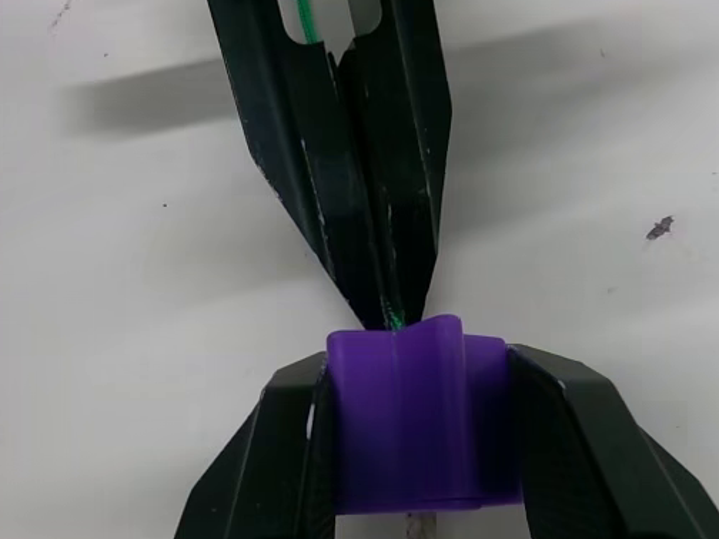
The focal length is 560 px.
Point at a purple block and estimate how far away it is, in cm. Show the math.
Position in the image: (414, 411)
Opposite edges: (418, 322), (428, 510)
Span in pixels = sqrt((428 - 418)^2 + (510 - 322)^2) = 188 px
Real span ≈ 2.7 cm
Depth = focal length * real span / span in pixels = 560 * 2.7 / 188 = 8.0 cm
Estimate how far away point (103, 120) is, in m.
0.128
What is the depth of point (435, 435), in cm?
8.1
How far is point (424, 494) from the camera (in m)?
0.080
